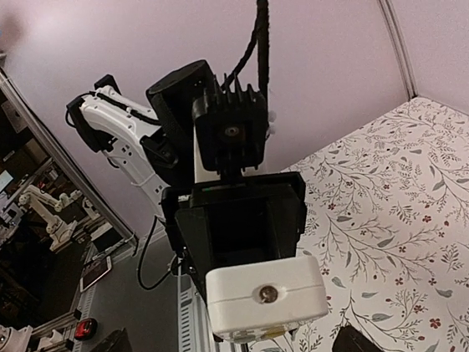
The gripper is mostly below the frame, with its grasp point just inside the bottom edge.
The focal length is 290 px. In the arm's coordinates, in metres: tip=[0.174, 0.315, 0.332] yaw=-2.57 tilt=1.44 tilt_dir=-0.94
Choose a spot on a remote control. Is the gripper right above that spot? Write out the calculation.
Remote control: at (266, 297)
Spot straight below the gripper: below the image
Offset right in the image ≈ 0.020 m
Offset up in the image ≈ 0.002 m
Image right, in the arm's axes = (cos(yaw), sin(yaw)) = (cos(-2.57), sin(-2.57)) = (-0.841, -0.541)
Image up, in the arm's axes = (-sin(yaw), cos(yaw)) = (0.541, -0.841)
Move = offset right × image right + offset up × image up = 0.020 × (-0.841, -0.541) + 0.002 × (0.541, -0.841) = (-0.016, -0.013) m
New position = tip + move = (0.174, 0.315) + (-0.016, -0.013) = (0.158, 0.302) m
Distance to move = √((-0.016)² + (-0.013)²) = 0.021 m
Lined up (within 0.02 m)? 0.021 ≥ 0.02, so no
